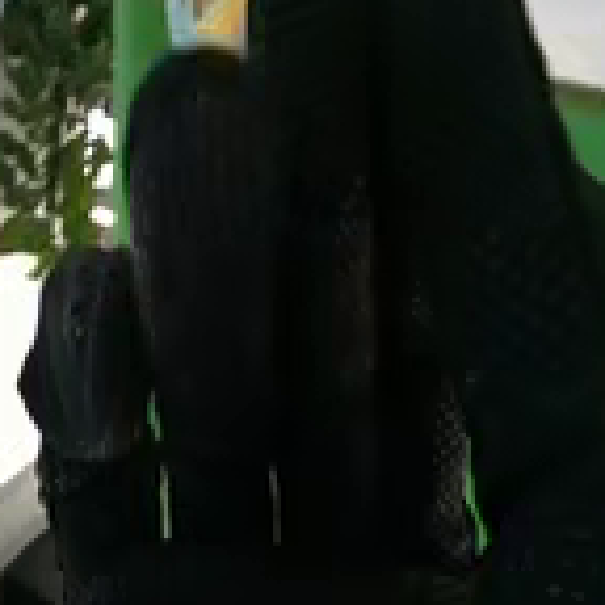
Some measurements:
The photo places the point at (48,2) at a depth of 2.3 m.
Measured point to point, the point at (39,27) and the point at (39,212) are 0.6 m apart.
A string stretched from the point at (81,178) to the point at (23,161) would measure 0.3 m.
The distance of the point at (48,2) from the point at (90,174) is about 0.6 m.
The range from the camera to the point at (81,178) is 2.7 m.
